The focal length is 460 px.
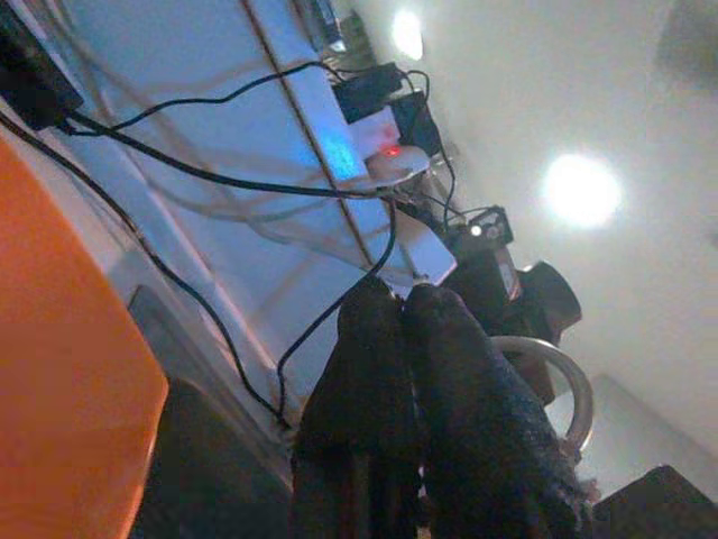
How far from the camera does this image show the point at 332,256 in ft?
1.67

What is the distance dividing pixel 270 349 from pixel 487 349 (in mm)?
492

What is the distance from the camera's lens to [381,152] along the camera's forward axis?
48.0 cm

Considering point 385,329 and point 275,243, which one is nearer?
point 385,329

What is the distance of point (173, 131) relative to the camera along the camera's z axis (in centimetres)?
41.0

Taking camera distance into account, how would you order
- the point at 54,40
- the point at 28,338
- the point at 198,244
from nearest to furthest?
1. the point at 28,338
2. the point at 54,40
3. the point at 198,244

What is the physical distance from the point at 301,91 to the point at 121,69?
0.15 meters

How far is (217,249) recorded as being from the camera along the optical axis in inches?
18.99

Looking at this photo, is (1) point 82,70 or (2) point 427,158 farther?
(2) point 427,158

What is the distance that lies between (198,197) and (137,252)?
0.08m

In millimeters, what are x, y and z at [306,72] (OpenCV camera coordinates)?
(-50, -177, 411)

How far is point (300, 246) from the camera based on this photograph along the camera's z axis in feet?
1.63

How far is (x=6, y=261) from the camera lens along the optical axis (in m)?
0.18

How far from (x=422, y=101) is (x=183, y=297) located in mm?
337

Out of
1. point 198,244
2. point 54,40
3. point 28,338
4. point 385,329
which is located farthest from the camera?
point 198,244

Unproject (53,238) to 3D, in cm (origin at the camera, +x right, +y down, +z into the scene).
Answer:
(-13.2, -1.3, 19.5)

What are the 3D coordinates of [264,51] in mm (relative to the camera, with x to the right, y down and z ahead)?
(-86, -190, 399)

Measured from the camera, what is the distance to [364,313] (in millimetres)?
82

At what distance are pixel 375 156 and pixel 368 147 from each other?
0.01 meters

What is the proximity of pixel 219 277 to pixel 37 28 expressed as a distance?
0.26m

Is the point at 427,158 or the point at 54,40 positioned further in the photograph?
the point at 427,158

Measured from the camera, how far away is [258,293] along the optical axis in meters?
0.51

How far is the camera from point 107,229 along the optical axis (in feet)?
1.24
